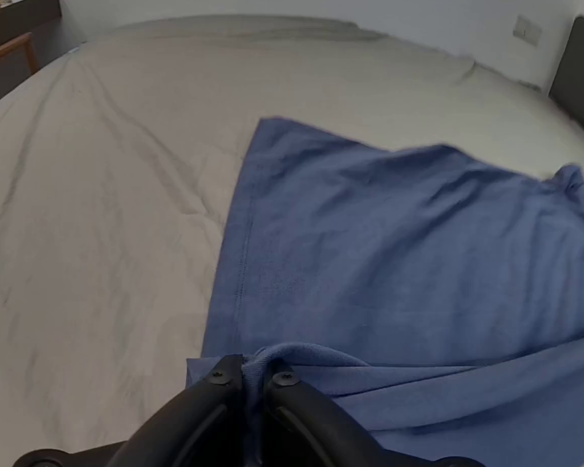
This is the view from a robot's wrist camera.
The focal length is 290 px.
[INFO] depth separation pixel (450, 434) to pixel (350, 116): 23.6 centimetres
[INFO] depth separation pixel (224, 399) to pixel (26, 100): 29.5 centimetres
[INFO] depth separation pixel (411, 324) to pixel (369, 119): 19.1 centimetres
